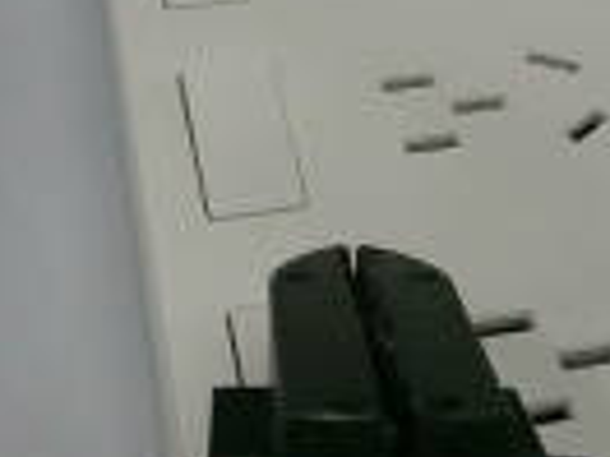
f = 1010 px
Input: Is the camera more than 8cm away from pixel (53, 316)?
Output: Yes.
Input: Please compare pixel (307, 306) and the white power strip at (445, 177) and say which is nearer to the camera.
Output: Pixel (307, 306).
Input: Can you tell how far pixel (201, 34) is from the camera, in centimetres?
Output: Around 15.8cm.
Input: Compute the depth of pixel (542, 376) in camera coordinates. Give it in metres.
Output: Around 0.119m.
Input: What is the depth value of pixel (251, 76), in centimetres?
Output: Around 15.0cm.
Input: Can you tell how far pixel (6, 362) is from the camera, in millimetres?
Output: Around 148mm.
